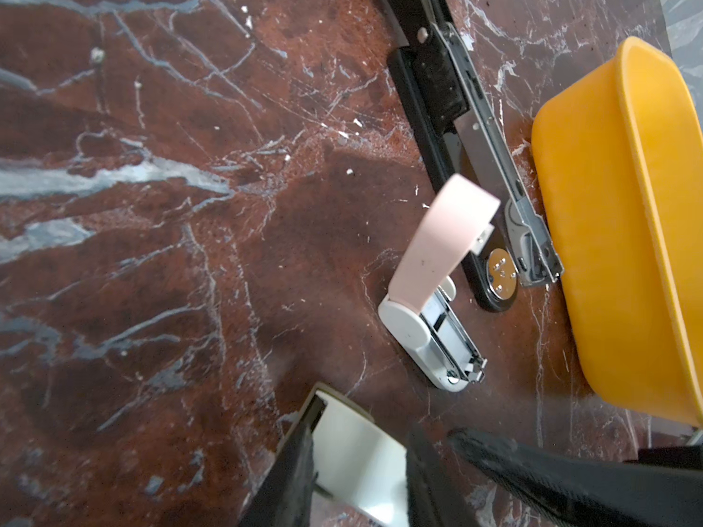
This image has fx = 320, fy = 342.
Input: Which direction, left or right, aligns the end effector with the long black stapler?
[1] left
[2] right
Output: 2
Input: What lateral offset separates the yellow tray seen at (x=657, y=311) from the gripper's fingertips?
[1] 17 cm right
[2] 17 cm left
Output: 1
Input: Question for the scene: gripper goes 20 cm ahead in its facing direction — is the yellow tray still beyond it?
[1] No
[2] Yes
Output: 1
Input: How much up or down, in tool terms, separates the jaws' aim from the long black stapler?
[1] 7 cm up
[2] 7 cm down
Output: 1
